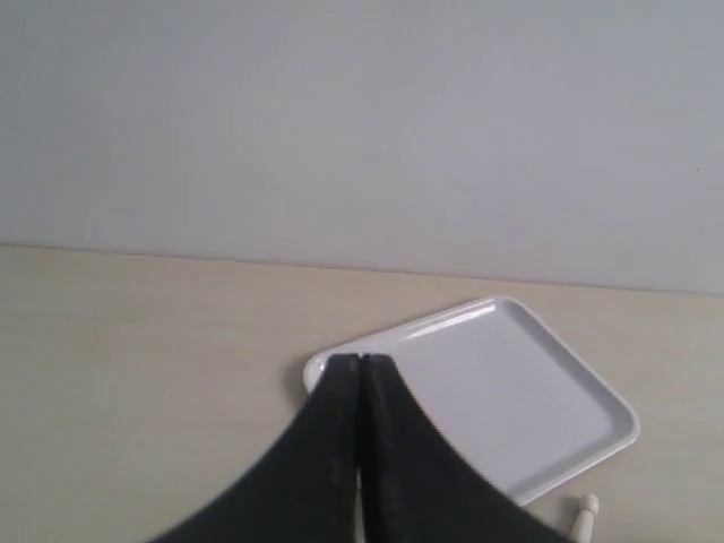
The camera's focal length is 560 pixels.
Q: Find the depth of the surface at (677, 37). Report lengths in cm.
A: 48.3 centimetres
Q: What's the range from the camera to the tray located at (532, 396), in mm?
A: 519 millimetres
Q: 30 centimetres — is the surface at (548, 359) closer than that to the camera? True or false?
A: false
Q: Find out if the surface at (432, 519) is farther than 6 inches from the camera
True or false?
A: false
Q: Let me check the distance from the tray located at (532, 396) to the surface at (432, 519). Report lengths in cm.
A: 49.4 centimetres
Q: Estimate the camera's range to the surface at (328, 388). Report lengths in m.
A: 0.098 metres
